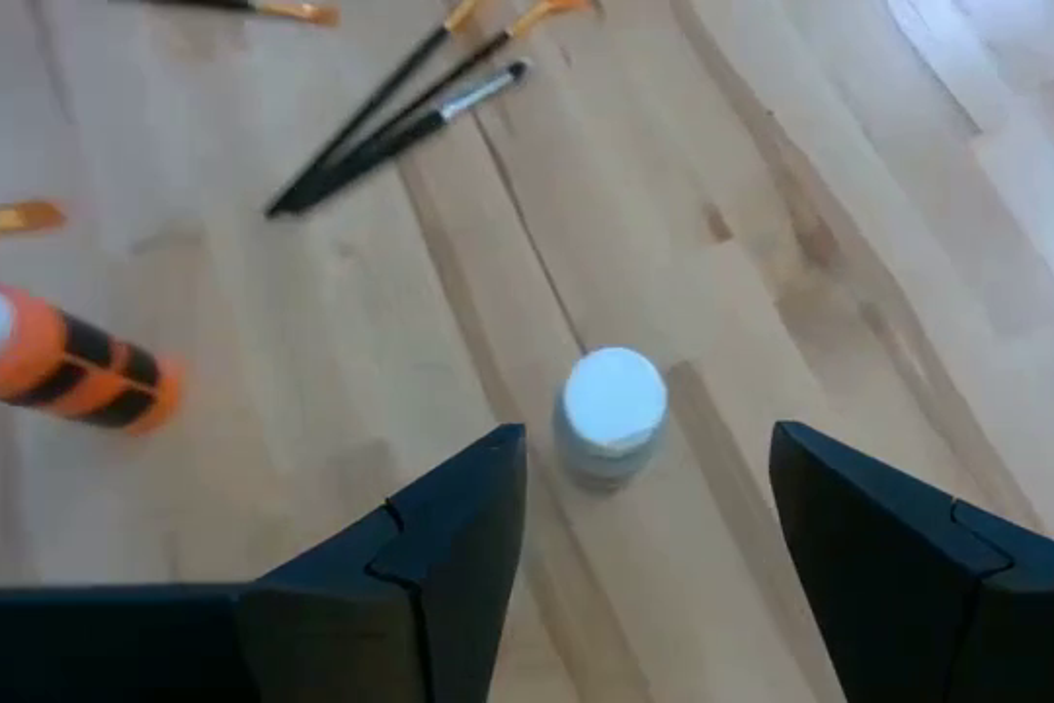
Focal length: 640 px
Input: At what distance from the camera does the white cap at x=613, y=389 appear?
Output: 0.166 m
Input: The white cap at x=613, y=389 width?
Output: 0.027 m
